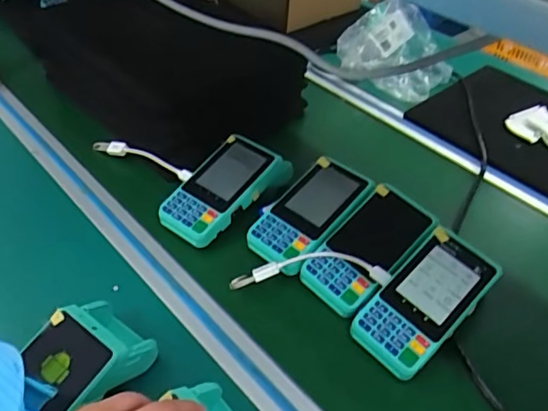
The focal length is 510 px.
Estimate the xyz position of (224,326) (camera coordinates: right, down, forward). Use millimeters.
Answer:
(-49, 119, 501)

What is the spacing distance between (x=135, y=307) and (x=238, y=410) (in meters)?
0.150

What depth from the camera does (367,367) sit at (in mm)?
480

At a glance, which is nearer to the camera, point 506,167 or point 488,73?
point 506,167

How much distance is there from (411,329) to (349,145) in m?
0.372

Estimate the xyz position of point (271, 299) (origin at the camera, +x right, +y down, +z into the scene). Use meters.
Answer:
(-0.003, 0.100, 0.537)

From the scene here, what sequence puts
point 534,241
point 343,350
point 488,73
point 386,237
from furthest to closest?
point 488,73 → point 534,241 → point 386,237 → point 343,350

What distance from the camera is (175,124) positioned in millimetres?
639

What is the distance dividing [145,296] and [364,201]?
257 mm

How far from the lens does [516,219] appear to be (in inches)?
27.30

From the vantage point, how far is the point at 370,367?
0.479m

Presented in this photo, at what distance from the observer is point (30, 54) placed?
0.852 m

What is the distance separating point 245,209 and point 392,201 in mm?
168

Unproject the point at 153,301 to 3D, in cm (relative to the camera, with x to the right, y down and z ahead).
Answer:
(-12.2, 9.8, 51.5)

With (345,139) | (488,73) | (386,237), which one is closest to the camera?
(386,237)

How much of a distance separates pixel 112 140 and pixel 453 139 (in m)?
0.504

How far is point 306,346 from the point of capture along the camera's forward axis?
0.500m

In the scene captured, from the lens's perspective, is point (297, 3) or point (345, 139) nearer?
point (345, 139)

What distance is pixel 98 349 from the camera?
413 mm

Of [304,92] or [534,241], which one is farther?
[304,92]

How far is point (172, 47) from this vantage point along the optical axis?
25.13 inches

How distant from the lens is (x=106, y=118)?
699 mm

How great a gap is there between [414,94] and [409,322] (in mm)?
476
